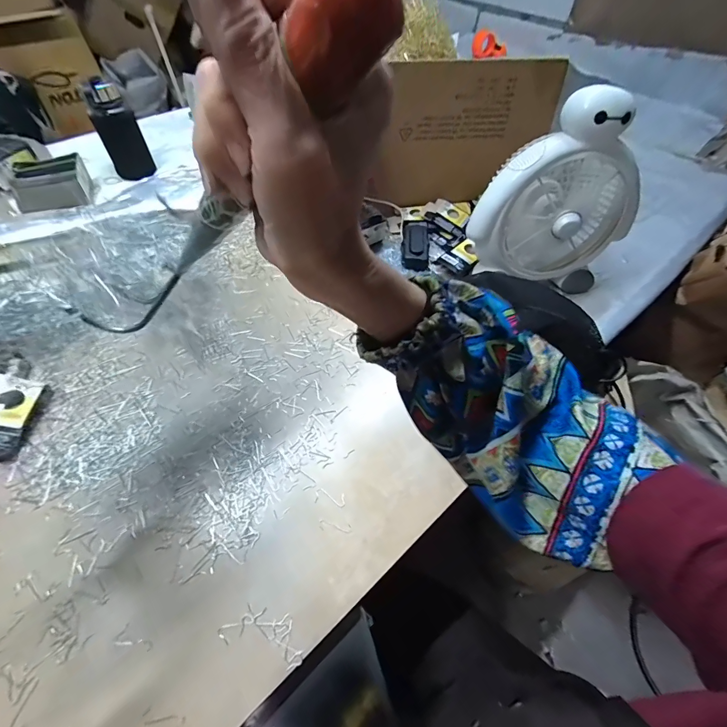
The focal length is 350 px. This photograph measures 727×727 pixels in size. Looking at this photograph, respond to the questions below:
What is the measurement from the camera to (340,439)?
0.46 meters

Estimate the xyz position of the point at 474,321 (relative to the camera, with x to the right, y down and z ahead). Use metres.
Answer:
(0.069, -0.026, 0.220)

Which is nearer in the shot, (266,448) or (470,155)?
(266,448)

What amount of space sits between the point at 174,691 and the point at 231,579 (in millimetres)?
93

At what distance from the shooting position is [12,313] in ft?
1.58

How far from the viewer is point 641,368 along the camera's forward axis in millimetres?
693

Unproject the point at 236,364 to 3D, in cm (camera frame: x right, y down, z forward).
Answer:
(-18.8, 0.2, 52.3)

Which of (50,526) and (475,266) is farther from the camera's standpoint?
(475,266)

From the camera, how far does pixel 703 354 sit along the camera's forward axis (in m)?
0.79

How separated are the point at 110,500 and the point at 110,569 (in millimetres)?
74

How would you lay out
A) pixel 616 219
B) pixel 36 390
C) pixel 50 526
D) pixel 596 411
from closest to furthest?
pixel 596 411 → pixel 50 526 → pixel 36 390 → pixel 616 219

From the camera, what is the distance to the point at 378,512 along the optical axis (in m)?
0.41

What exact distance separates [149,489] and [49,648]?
0.497 ft

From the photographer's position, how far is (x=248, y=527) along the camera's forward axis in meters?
0.40

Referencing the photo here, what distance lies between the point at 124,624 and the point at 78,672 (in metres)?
0.04

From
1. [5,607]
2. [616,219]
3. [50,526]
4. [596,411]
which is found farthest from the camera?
[616,219]

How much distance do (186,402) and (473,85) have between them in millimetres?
687

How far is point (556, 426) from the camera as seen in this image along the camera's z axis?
24.7 cm

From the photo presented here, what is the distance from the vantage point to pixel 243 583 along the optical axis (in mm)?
364

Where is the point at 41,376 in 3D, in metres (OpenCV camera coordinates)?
(-0.445, 0.017, 0.489)

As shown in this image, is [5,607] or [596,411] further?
[5,607]

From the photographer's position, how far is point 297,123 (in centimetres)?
11.1

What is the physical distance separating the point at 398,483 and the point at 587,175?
56.0cm
